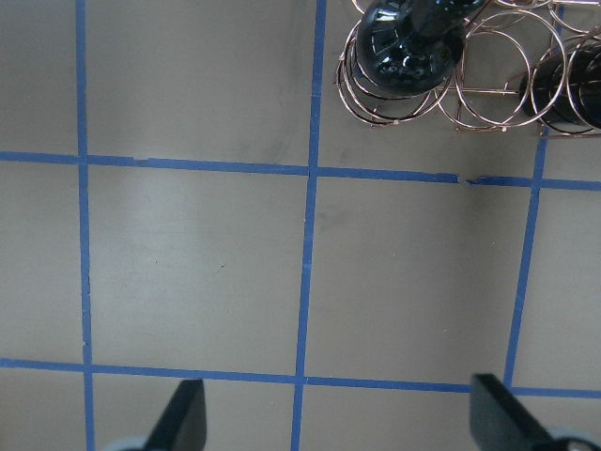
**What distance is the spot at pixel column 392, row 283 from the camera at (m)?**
0.48m or so.

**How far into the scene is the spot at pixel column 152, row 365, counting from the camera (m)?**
0.50m.

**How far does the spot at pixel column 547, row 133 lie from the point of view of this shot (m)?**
Around 0.45m.

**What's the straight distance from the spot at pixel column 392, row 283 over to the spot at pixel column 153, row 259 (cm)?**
Just about 27cm.

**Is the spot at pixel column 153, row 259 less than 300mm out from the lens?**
no

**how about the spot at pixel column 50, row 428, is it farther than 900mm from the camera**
no

